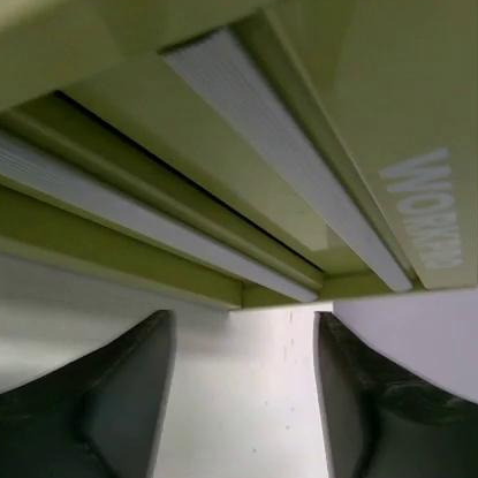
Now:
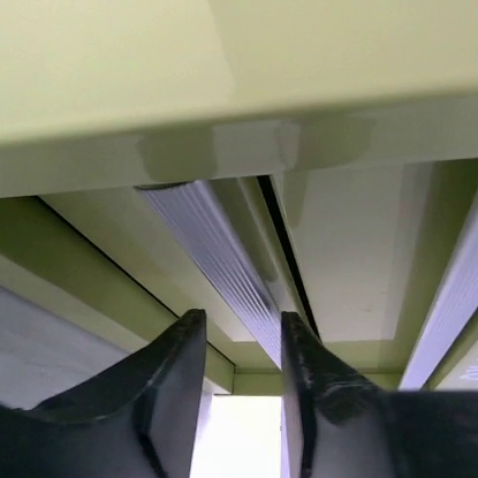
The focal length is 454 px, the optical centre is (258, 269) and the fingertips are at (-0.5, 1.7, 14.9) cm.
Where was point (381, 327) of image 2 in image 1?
[325, 232]
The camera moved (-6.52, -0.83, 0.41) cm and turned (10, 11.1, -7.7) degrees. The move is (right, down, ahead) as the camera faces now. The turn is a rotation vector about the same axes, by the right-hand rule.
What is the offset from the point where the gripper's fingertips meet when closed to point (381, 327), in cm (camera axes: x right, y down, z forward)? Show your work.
In image 1: (325, 232)
Lens distortion: small
With the camera's turn undone = (325, 232) rotated by (-10, -11.1, 7.7) degrees = (236, 315)
Shift in x = 236 − 381 = -145 px
Pixels from centre = 236 − 258 = -22 px
Depth = (focal length × move right − pixels from centre × move ahead) ÷ shift = (454 × (-6.52) − (-22) × 0.41) ÷ (-145) = (-2960.08 − (-9.02)) ÷ (-145) = -2951.06 ÷ (-145) = 20.4 cm
Right of the camera = (x − centre x) × depth ÷ focal length = (381 − 258) × 20.4 ÷ 454 = 5.5 cm
Down from the camera = (y − centre y) × depth ÷ focal length = (327 − 269) × 20.4 ÷ 454 = 2.6 cm
Offset = (right, down, depth) − fingertips = (5.5, 2.6, 20.4) − (-0.5, 1.7, 14.9) = (6.0, 0.9, 5.5) cm
Would closing now pinch that exact spot? no
